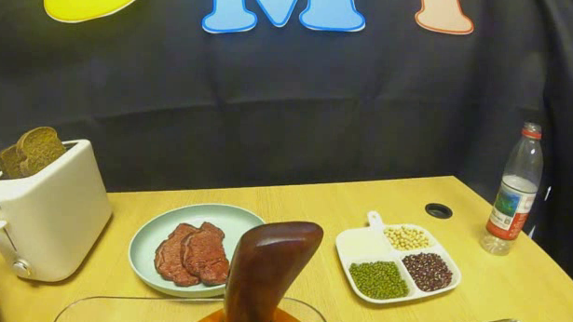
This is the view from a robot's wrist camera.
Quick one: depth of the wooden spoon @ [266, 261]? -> Approximately 0.086 m
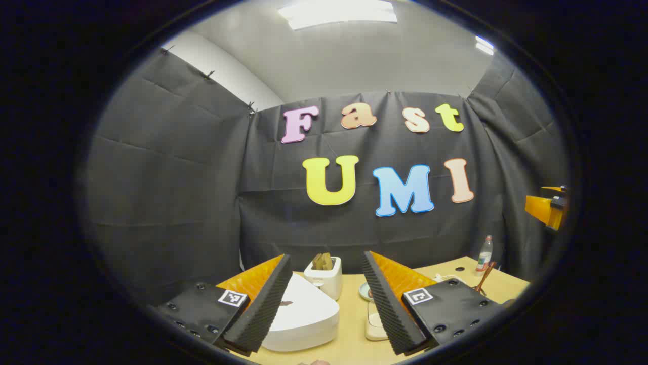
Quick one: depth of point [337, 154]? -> Approximately 1.027 m
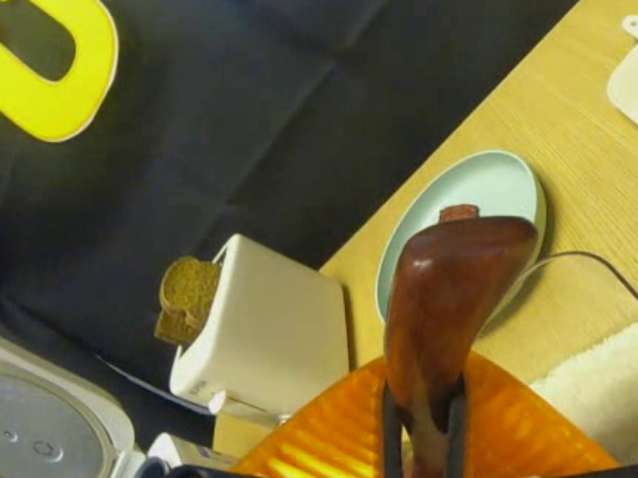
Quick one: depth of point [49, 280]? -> Approximately 0.887 m
